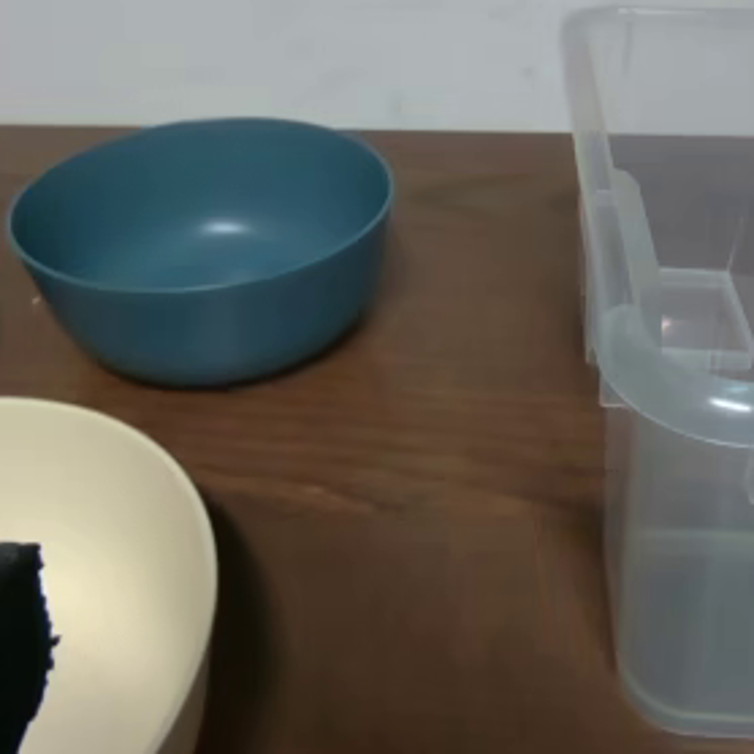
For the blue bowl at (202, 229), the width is 5.9 in.
